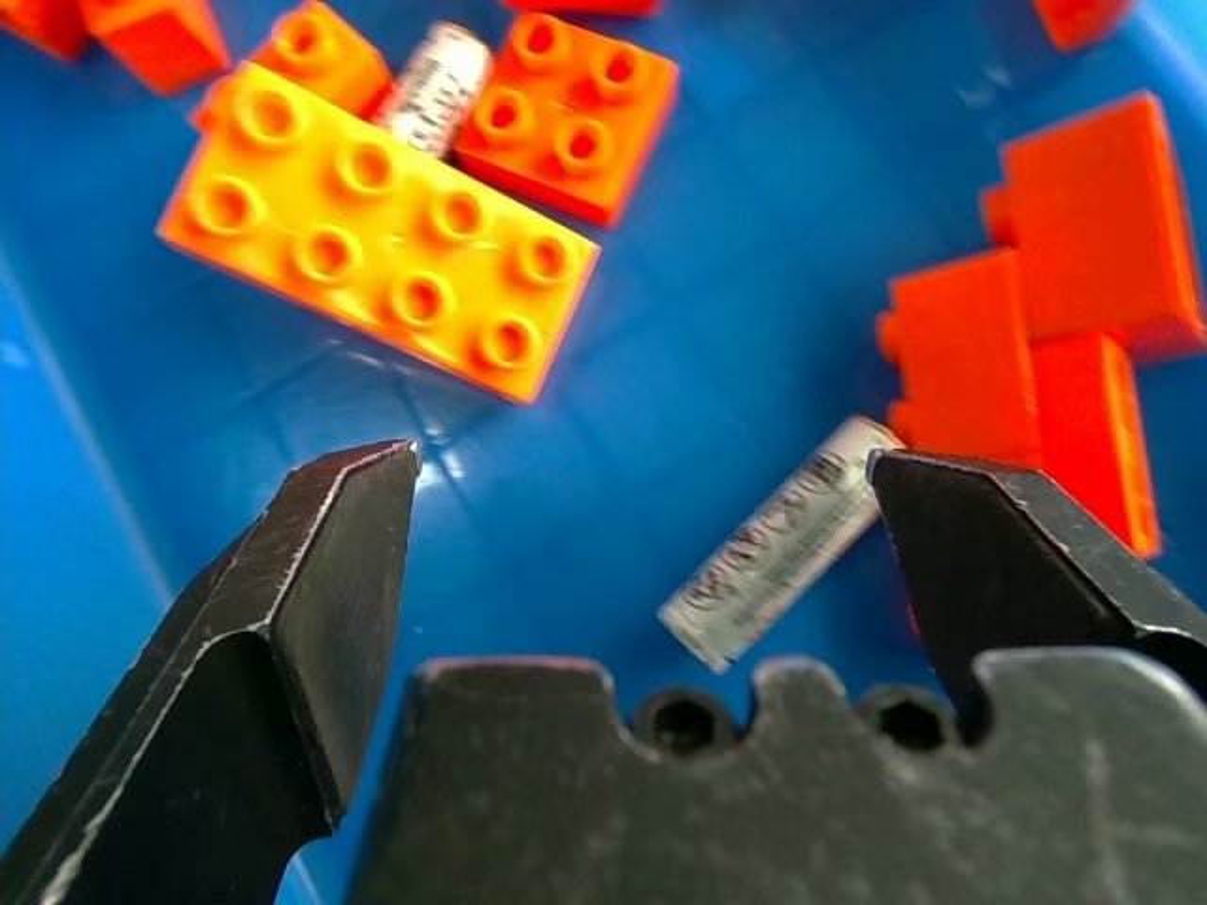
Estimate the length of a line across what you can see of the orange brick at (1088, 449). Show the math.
Real size: about 1.5 cm
Opposite edges: (1041, 457), (1143, 441)
Size in the image = sqrt((1143 - 1041)^2 + (457 - 441)^2) = 103 px
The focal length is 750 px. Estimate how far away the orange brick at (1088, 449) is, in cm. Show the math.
Depth = focal length * real size / size in the image = 750 * 1.5 / 103 = 10.9 cm
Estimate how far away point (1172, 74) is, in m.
0.130
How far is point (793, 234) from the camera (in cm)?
13.6
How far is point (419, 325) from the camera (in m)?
0.118
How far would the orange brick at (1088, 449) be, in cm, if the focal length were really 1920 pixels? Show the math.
Depth = focal length * real size / size in the image = 1920 * 1.5 / 103 = 28.0 cm
